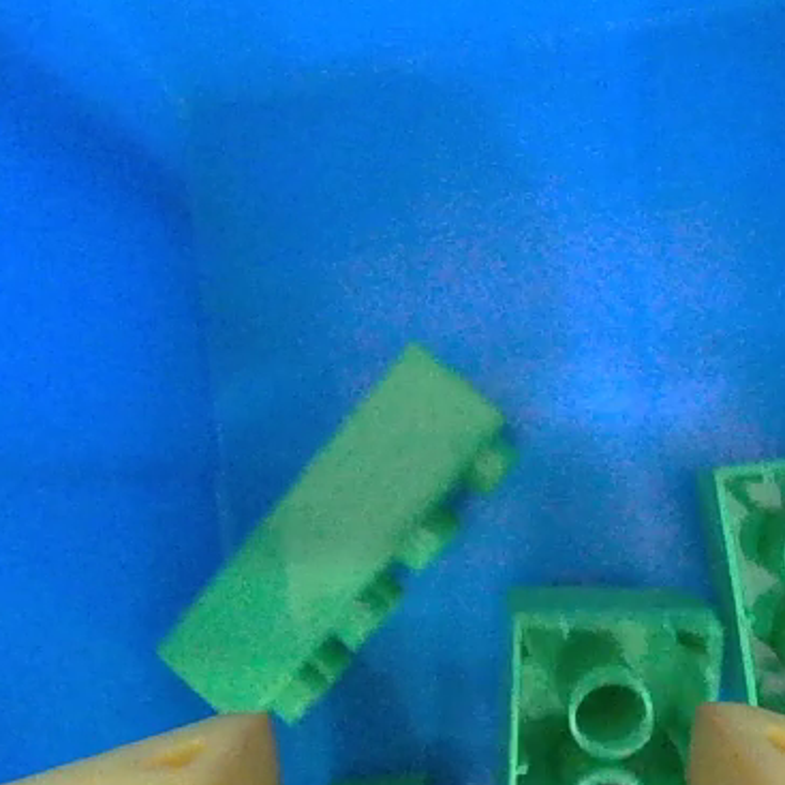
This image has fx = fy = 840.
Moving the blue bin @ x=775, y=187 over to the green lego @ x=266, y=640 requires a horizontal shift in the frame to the left.
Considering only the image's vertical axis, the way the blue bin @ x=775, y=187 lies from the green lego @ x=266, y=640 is up.
